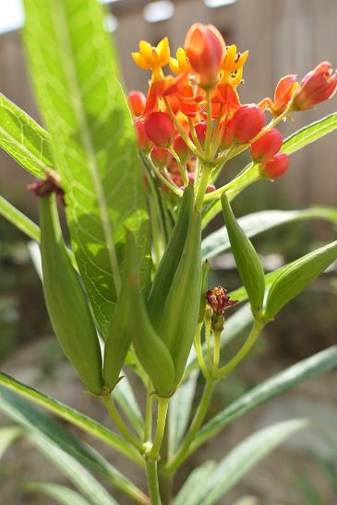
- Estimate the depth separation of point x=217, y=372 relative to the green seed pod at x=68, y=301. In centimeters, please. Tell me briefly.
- Close to 3.3cm.
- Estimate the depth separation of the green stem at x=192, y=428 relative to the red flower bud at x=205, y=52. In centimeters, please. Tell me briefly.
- Close to 3.6cm.
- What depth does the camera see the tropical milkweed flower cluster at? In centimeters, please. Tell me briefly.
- 17.9cm or so.
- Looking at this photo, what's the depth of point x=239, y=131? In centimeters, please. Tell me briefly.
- I'd estimate 17.1cm.
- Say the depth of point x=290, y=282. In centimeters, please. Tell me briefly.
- Somewhere near 17.9cm.
